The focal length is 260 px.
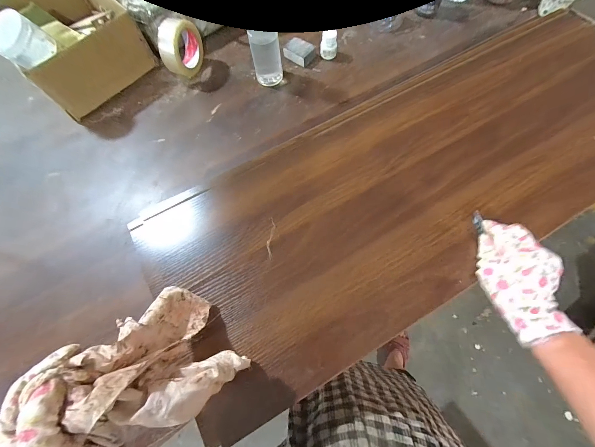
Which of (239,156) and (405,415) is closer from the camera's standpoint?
(405,415)

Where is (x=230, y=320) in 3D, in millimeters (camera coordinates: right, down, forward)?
(-92, 133, 351)

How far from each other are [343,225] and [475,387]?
1137 millimetres

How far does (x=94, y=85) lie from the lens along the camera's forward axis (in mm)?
549

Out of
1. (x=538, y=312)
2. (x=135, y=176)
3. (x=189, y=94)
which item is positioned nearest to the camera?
(x=538, y=312)

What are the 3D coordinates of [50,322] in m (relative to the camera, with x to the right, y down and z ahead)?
(-0.412, 0.166, 0.428)

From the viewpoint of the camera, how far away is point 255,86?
23.72 inches

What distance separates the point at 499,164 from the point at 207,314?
497 millimetres

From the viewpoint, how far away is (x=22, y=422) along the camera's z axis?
0.189m

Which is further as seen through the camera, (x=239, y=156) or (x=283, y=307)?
(x=239, y=156)

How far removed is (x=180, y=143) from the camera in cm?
55.1

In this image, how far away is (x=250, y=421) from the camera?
308mm

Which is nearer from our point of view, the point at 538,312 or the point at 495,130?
the point at 538,312

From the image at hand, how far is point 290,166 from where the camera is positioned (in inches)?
17.49

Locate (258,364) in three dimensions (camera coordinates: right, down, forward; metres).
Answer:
(-0.051, 0.183, 0.333)

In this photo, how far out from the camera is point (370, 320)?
34.4cm

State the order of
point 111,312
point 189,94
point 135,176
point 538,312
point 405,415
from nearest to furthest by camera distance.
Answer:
point 538,312 → point 405,415 → point 111,312 → point 135,176 → point 189,94

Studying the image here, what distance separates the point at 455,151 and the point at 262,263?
0.364 m

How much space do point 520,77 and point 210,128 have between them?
0.609 m

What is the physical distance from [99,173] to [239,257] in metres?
0.393

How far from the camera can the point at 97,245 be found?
0.481m

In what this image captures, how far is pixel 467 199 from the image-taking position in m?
0.401

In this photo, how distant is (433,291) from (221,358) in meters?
0.282
